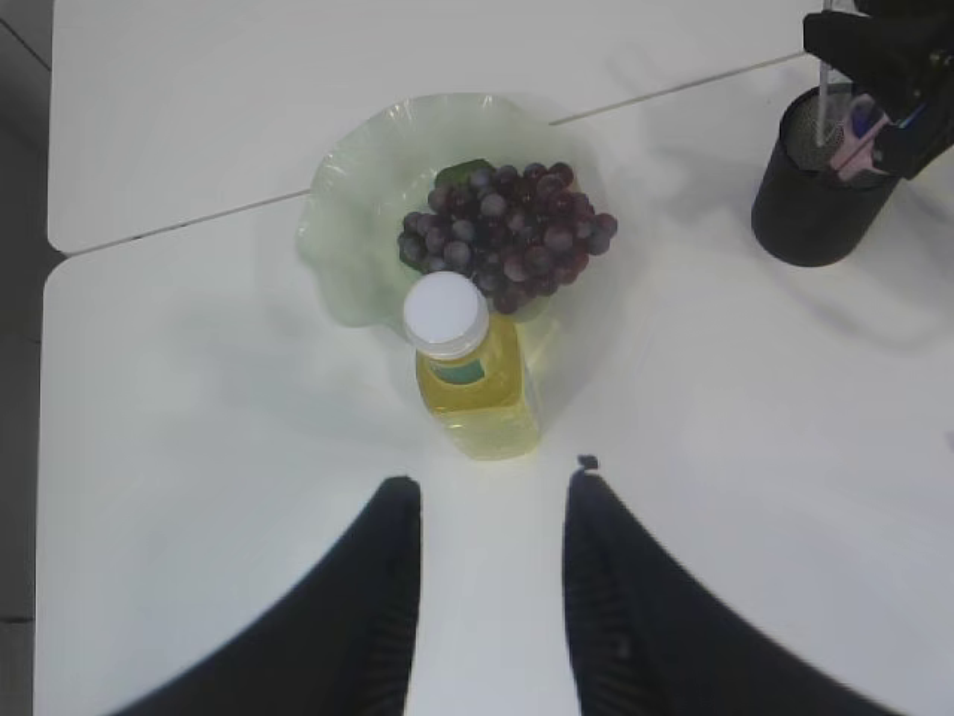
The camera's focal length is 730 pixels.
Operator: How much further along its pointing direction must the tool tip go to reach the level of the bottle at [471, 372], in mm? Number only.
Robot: 253
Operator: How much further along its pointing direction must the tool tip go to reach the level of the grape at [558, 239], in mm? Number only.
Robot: 364
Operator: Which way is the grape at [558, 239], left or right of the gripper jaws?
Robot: right
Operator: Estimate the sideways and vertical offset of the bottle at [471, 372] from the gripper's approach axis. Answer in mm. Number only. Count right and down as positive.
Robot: [-8, 80]
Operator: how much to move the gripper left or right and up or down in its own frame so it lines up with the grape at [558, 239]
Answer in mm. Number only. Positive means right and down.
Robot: [46, 36]
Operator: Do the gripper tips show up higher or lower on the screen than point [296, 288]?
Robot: lower
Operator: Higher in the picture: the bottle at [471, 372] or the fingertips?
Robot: the bottle at [471, 372]
